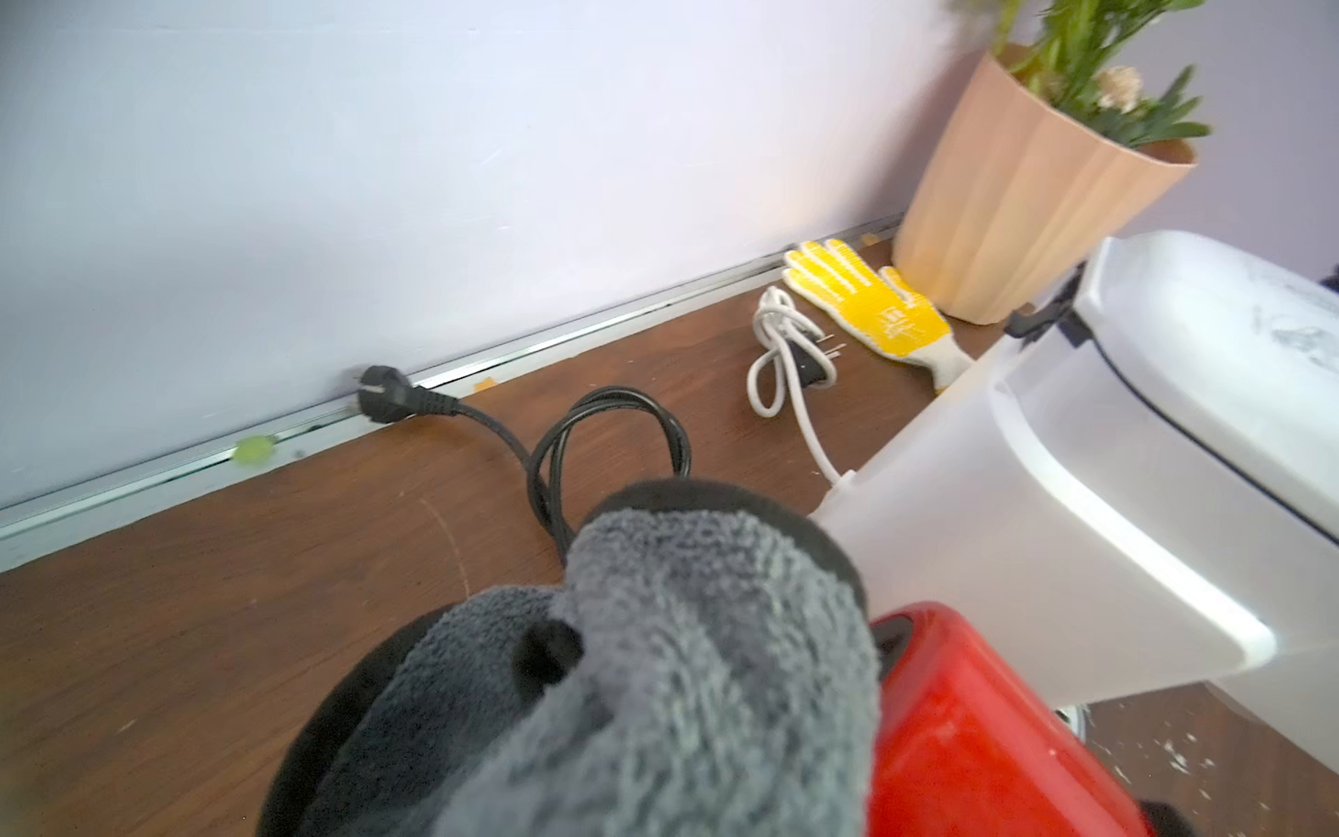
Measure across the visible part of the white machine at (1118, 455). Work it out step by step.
True size: about 15.9 cm
Endpoints: (1062, 704), (1169, 232)
Size in the image = sqrt((1169 - 1062)^2 + (704 - 232)^2) = 484 px
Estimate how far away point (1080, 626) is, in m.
0.16
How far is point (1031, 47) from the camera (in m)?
0.41
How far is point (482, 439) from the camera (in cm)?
32.3
